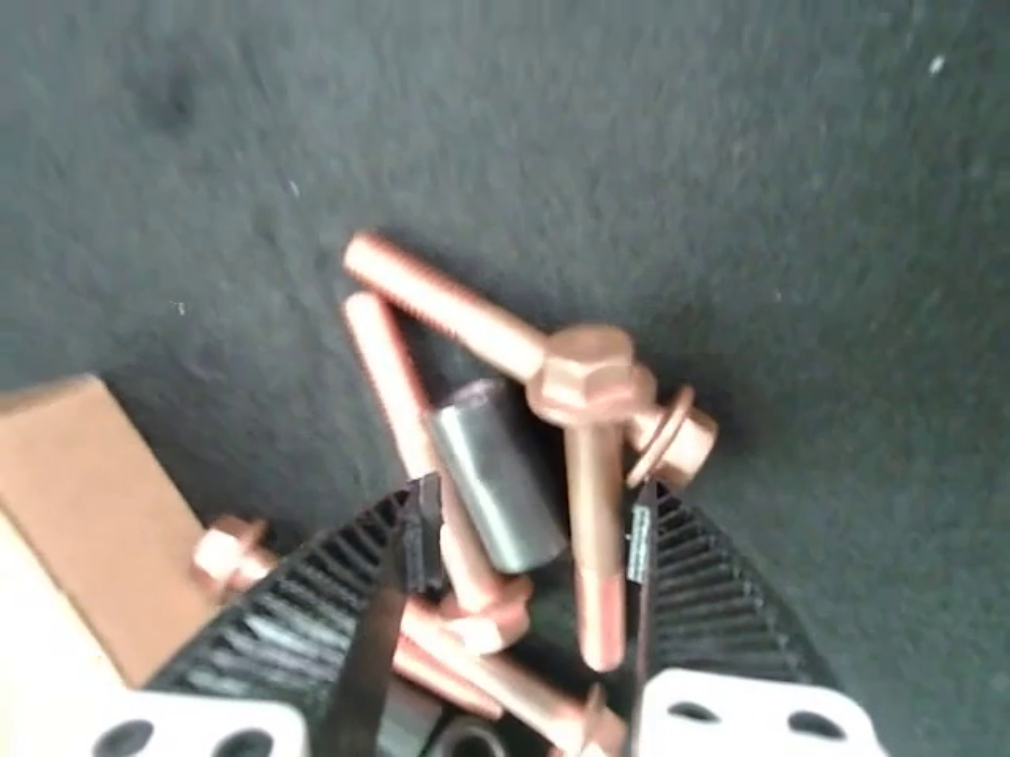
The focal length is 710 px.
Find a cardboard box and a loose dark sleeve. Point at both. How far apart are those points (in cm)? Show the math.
Cardboard box: pixel (71, 507), depth ≈ 17.8 cm
Loose dark sleeve: pixel (496, 472), depth ≈ 14.6 cm
Offset across the image ≈ 10.5 cm
Depth offset = 17.8 − 14.6 = 3.2 cm
Straight-line distance = √(offset across the image² + depth offset²) = √(10.5² + 3.2²) = 11.0 cm
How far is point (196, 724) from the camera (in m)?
0.072
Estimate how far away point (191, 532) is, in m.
0.205
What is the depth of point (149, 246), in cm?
16.9
